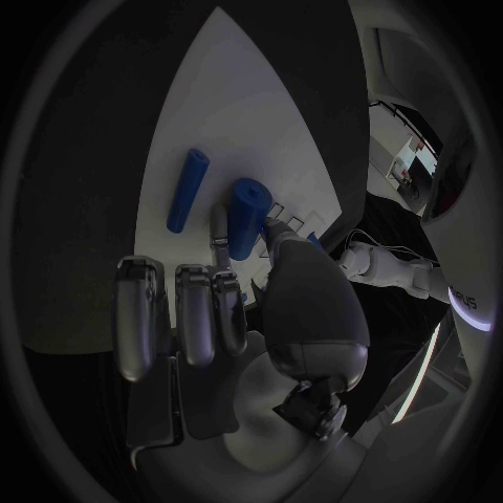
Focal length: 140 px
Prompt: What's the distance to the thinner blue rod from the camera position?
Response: 3.1 inches

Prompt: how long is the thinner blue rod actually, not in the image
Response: 2.0 inches

